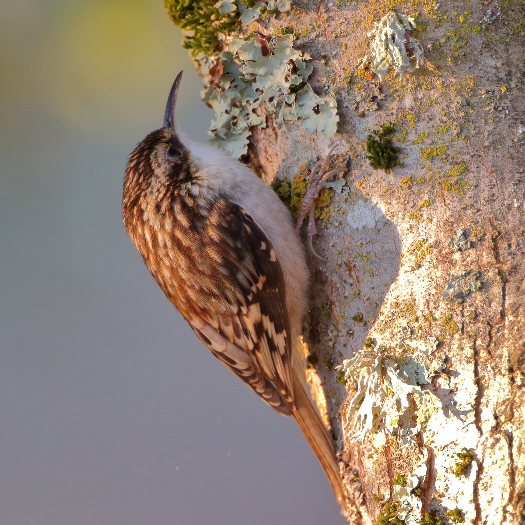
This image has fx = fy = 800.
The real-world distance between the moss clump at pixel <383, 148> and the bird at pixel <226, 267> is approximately 2 inches.
